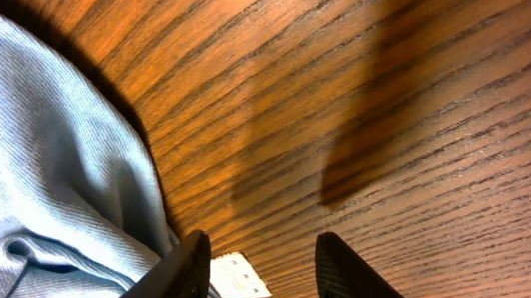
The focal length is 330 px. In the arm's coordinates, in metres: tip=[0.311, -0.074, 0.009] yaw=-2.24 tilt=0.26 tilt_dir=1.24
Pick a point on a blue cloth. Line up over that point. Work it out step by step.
Blue cloth: pixel (58, 234)
Going straight down, the gripper lands at: (274, 206)
Gap right in the picture ≈ -0.073 m
Gap up in the picture ≈ -0.011 m
Picture right, in the arm's axes = (cos(yaw), sin(yaw)) = (cos(-2.24), sin(-2.24)) = (-0.620, -0.784)
Picture up, in the arm's axes = (-sin(yaw), cos(yaw)) = (0.784, -0.620)
Move = gap right · picture right + gap up · picture up = -0.073 · (-0.620, -0.784) + (-0.011) · (0.784, -0.620) = (0.037, 0.064) m
Target = tip + move = (0.311, -0.074) + (0.037, 0.064) = (0.348, -0.010) m
Distance to move = √(0.037² + 0.064²) = 0.074 m
Lined up before the move (within 0.02 m)? 0.074 ≥ 0.02, so no
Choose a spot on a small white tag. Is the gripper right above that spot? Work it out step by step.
Small white tag: pixel (236, 281)
Going straight down, the gripper lands at: (274, 206)
Gap right in the picture ≈ -0.016 m
Gap up in the picture ≈ -0.046 m
Picture right, in the arm's axes = (cos(yaw), sin(yaw)) = (cos(-2.24), sin(-2.24)) = (-0.620, -0.784)
Picture up, in the arm's axes = (-sin(yaw), cos(yaw)) = (0.784, -0.620)
Move = gap right · picture right + gap up · picture up = -0.016 · (-0.620, -0.784) + (-0.046) · (0.784, -0.620) = (-0.026, 0.041) m
Target = tip + move = (0.311, -0.074) + (-0.026, 0.041) = (0.285, -0.033) m
Distance to move = √((-0.026)² + 0.041²) = 0.049 m
Lined up (within 0.02 m)? 0.049 ≥ 0.02, so no
